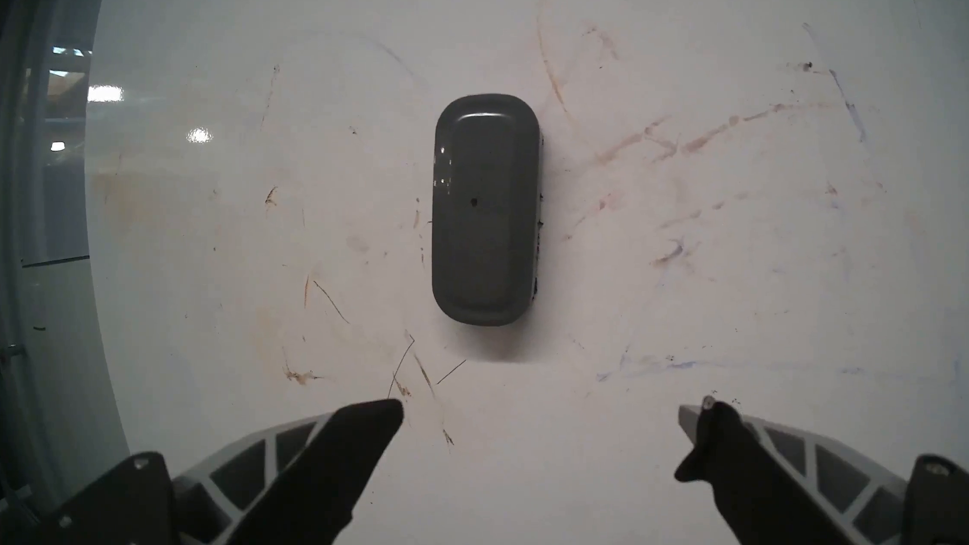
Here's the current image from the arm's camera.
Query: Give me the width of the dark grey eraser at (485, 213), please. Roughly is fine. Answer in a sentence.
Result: My estimate is 6 cm.
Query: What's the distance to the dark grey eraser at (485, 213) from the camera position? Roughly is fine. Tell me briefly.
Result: Maybe 22 cm.
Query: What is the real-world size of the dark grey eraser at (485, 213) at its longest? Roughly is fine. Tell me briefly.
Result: 13 cm.
